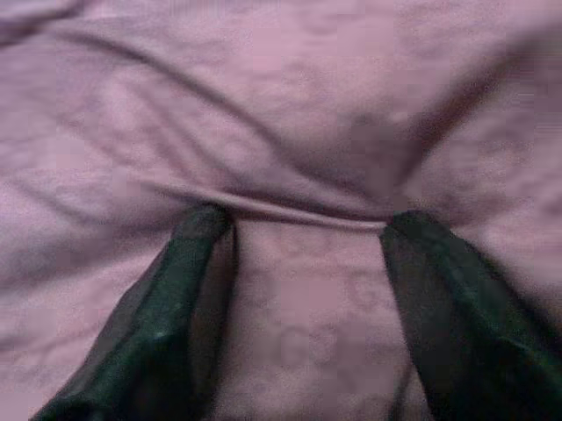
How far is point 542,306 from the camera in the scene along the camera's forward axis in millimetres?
65

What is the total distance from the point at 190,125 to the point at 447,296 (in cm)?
7.1

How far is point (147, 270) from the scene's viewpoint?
7.0 centimetres

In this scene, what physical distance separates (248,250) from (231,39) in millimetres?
54

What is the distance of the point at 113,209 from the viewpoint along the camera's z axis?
9.3 centimetres

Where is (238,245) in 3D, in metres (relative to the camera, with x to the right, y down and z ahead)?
(-0.012, 0.010, 0.097)

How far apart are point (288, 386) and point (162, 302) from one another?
1.49 inches

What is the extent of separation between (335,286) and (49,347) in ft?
0.240

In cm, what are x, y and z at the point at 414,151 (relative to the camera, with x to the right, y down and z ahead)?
(3.1, -1.3, 8.4)

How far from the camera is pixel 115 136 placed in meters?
0.099

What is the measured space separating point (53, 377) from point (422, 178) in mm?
101

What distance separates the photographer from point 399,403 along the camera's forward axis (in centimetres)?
7.8

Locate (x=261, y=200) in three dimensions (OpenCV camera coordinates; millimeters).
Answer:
(-5, -2, 97)

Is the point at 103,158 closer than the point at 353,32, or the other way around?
the point at 353,32

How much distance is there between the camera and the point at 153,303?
2.41 inches

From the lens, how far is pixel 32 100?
4.47 inches

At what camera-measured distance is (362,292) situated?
0.091 m

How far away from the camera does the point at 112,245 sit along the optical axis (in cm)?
9.4

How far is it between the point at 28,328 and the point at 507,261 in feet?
0.374
